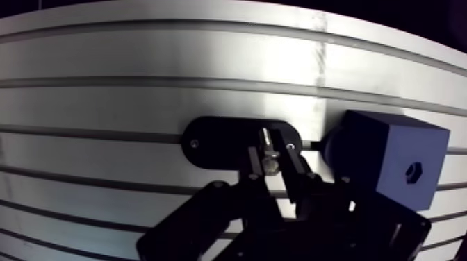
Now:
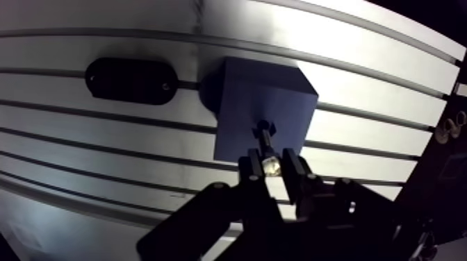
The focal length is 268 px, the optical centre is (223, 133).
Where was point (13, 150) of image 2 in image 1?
[49, 239]
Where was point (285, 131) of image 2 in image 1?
[429, 172]
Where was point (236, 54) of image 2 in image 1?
[358, 107]
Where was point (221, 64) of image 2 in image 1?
[343, 119]
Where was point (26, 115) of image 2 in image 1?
[75, 194]
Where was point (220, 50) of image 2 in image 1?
[342, 103]
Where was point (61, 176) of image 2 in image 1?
out of view
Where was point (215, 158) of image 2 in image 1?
hidden
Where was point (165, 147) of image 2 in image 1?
hidden
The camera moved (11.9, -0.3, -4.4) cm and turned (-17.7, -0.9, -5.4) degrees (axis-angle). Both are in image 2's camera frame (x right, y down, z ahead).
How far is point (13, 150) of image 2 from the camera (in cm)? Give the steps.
Match in image 1: (49, 239)
Lens distortion: too large to triangulate
Depth by eye ≈ 33.1 cm
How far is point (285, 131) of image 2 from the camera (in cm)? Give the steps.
Match in image 1: (429, 172)
Lens distortion: too large to triangulate
Depth by eye ≈ 21.4 cm
